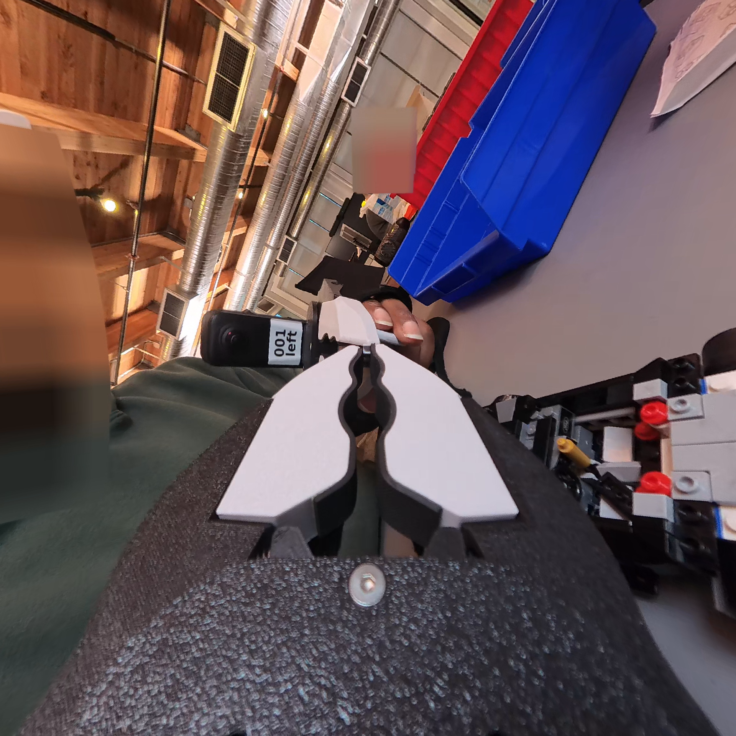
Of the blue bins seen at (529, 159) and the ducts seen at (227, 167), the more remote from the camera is the ducts.
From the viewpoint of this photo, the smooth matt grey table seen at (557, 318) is 0.212 m away.
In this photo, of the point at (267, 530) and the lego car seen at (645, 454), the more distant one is the lego car seen at (645, 454).
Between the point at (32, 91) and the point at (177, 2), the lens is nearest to the point at (32, 91).
